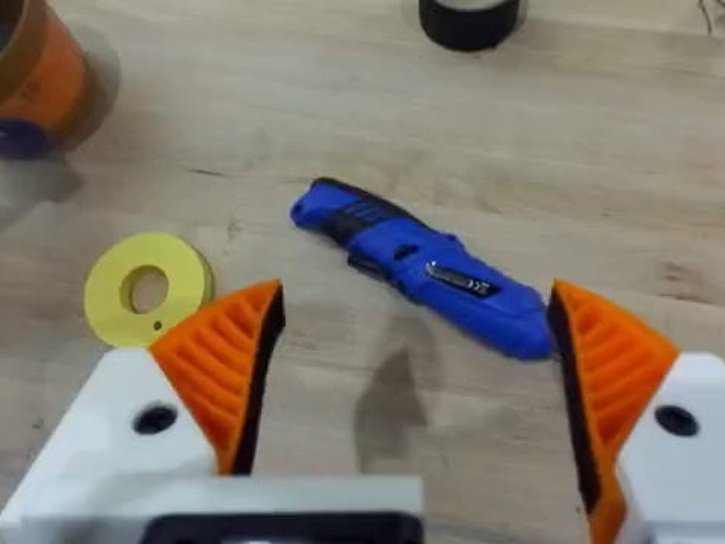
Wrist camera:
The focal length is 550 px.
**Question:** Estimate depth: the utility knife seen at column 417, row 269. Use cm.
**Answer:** 36.6

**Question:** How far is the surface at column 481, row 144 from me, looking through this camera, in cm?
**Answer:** 43.0

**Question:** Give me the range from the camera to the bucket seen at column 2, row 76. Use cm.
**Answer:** 38.9

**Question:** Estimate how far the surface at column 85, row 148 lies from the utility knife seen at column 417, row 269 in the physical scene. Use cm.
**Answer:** 30.3

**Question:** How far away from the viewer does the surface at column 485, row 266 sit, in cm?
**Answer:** 36.8

